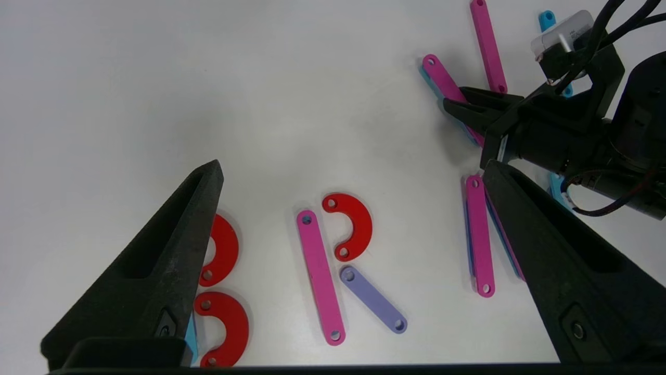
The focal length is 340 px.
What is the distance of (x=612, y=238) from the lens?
1.321 feet

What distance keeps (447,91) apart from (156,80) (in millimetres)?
307

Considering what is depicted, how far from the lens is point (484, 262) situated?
0.355 m

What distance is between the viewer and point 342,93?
36.6cm

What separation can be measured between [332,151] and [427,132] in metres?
0.113

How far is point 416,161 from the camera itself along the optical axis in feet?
1.215

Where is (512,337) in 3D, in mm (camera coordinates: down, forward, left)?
(165, 360, -198)

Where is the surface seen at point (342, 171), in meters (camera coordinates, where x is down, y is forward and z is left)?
(-0.014, 0.353, -0.013)

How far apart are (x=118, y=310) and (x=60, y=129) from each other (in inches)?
12.94

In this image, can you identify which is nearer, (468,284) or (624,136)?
(624,136)

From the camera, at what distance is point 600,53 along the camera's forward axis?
0.839ft

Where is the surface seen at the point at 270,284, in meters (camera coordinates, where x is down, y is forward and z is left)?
(0.095, 0.322, 0.057)

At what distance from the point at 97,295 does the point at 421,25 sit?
1.388 feet

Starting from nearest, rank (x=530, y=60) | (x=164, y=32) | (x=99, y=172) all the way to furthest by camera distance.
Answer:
(x=99, y=172) → (x=164, y=32) → (x=530, y=60)

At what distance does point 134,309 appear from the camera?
68 mm

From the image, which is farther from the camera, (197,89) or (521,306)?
(521,306)

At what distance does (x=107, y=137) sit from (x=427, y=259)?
0.340 meters

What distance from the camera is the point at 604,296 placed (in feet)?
0.230

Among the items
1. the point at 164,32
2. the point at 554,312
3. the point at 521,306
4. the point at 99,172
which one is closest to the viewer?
the point at 554,312

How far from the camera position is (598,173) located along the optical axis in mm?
278

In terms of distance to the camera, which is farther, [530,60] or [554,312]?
[530,60]

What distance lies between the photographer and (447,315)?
0.351 meters

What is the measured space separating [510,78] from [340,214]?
274mm
